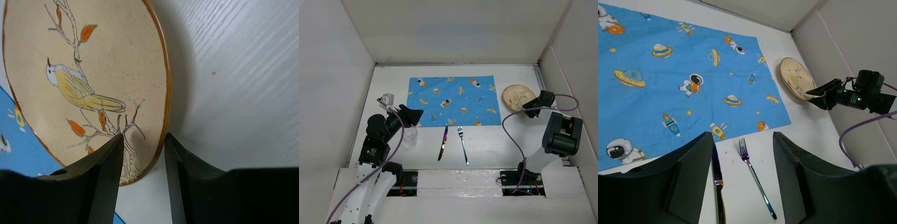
> What's the distance from my viewpoint to the plate at (93, 70)?
a. 109 mm b. 163 mm
b. 163 mm
> Of the surface at (97, 117) and the surface at (250, 45), which is a longer way from the camera?
a. the surface at (250, 45) b. the surface at (97, 117)
b. the surface at (97, 117)
> How far is it from the surface at (35, 211) over to the surface at (170, 182)?
a. 39 mm b. 74 mm
b. 74 mm
> Could you check which is nearer to the camera, the surface at (287, 49) or the surface at (35, 211)?
a. the surface at (287, 49) b. the surface at (35, 211)
b. the surface at (35, 211)
> How much distance separates the camera from the surface at (106, 10)?
a. 296 mm b. 436 mm c. 136 mm d. 201 mm
c. 136 mm
> how far between the plate at (93, 70) and the surface at (287, 49)
a. 65 mm b. 142 mm
b. 142 mm
